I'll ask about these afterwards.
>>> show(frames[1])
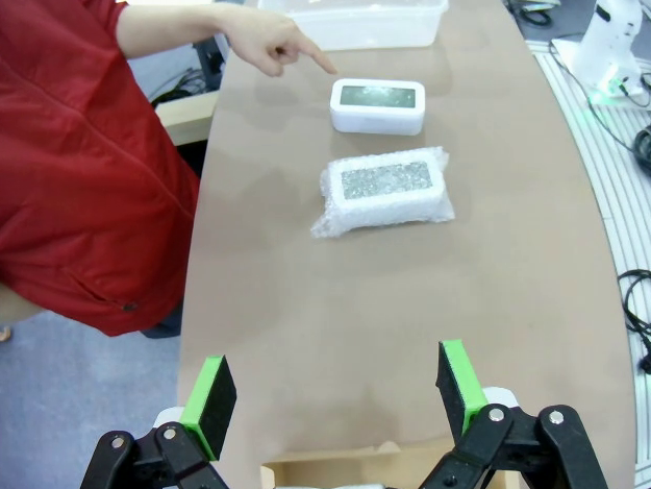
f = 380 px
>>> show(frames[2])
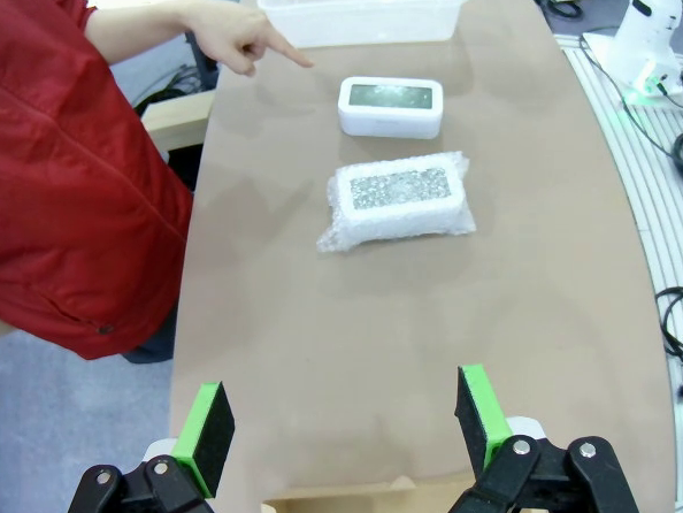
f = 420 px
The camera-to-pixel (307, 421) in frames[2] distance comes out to 42 cm.
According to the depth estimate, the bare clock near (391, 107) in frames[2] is 52 cm from the camera.
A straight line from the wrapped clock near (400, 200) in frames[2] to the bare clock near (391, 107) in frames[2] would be 15 cm long.
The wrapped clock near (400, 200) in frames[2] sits 45 cm from the camera.
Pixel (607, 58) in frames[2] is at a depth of 74 cm.
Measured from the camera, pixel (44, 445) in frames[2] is 132 cm away.
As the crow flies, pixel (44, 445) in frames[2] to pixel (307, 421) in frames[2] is 165 cm.
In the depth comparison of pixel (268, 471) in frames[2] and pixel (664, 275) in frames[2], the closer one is pixel (268, 471) in frames[2].
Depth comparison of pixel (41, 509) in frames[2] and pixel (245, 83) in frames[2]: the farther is pixel (41, 509) in frames[2].
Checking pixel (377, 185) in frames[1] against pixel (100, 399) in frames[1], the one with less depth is pixel (377, 185) in frames[1].
